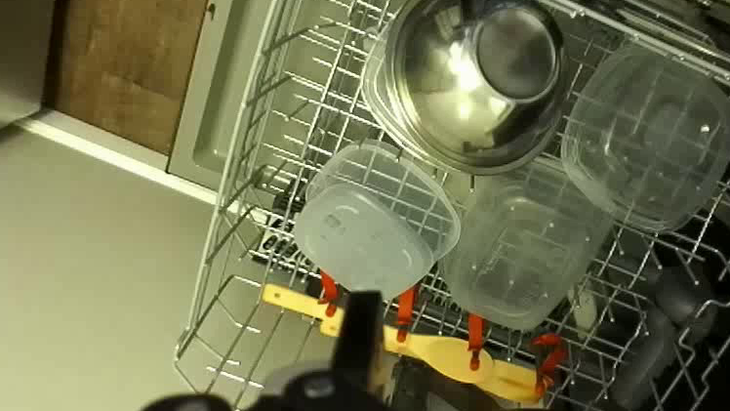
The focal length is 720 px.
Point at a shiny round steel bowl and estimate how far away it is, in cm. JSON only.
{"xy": [472, 81], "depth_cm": 64.1}
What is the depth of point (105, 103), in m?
1.54
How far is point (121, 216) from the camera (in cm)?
121.4
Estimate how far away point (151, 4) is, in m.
1.45
